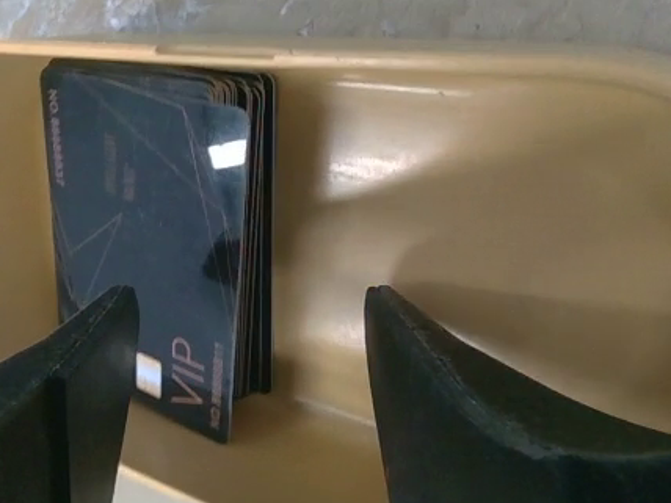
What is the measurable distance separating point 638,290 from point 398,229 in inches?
1.89

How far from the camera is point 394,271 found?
0.513 feet

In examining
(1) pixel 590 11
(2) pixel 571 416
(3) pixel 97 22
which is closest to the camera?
(2) pixel 571 416

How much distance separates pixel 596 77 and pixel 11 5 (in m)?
0.172

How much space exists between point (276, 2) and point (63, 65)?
0.176 feet

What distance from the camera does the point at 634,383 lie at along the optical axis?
0.461 ft

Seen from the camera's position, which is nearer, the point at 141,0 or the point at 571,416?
the point at 571,416

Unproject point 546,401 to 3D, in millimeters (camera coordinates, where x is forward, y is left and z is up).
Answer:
(88, -26, -19)

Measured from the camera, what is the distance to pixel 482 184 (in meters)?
0.141

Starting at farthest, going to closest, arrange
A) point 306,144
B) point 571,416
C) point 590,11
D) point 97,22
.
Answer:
point 97,22
point 306,144
point 590,11
point 571,416

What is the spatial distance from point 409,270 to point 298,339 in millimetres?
38

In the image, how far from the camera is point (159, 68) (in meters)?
0.145

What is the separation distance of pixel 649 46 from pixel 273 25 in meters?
0.078

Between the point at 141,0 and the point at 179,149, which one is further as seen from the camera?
the point at 141,0

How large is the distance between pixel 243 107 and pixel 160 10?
0.049 metres

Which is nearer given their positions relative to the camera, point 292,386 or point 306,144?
point 306,144

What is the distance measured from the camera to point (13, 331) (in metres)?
0.185

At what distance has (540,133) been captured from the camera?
132mm

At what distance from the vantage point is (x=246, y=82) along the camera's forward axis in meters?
0.145

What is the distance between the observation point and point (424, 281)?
15.4cm

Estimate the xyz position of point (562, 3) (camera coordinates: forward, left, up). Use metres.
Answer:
(0.129, -0.041, 0.046)

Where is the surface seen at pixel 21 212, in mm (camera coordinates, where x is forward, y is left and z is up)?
(182, 88, 11)

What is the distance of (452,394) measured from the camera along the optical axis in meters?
0.090
